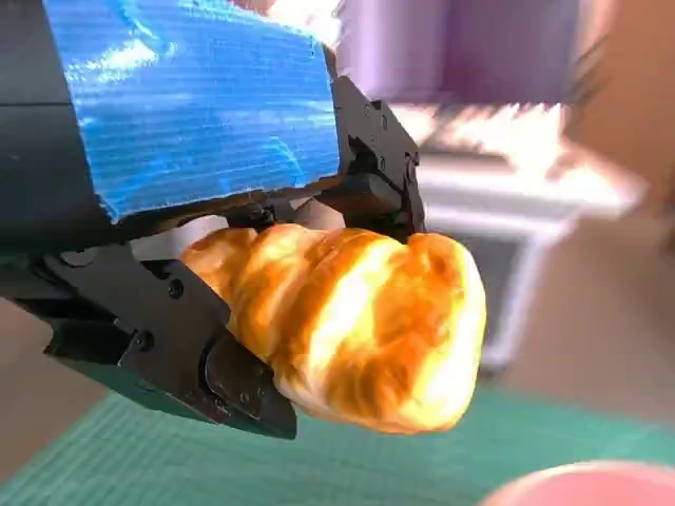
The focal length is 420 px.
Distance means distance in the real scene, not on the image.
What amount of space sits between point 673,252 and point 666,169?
60.0cm

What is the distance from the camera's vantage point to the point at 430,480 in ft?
0.90

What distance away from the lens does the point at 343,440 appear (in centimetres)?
30.0

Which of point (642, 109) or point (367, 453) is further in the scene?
point (642, 109)

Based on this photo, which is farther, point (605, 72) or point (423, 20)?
point (605, 72)

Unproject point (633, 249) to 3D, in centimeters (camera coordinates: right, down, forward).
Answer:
(204.4, -4.4, 281.6)

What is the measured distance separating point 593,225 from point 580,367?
2.08 metres

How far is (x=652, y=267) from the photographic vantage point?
8.365 feet

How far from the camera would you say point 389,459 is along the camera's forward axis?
0.29 m

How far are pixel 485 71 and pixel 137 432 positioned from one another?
3.156 feet

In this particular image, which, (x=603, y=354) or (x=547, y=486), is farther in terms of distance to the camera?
(x=603, y=354)

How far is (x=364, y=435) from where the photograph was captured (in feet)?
1.00

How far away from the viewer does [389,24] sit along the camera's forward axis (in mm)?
946

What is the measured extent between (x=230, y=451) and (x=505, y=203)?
85.7cm

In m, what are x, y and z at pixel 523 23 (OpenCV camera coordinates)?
(0.402, -0.497, 0.878)

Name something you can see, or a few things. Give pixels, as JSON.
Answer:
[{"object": "glossy roll", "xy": [359, 322]}]

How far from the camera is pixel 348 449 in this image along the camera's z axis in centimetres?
29.3

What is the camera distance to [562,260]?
255.2 cm
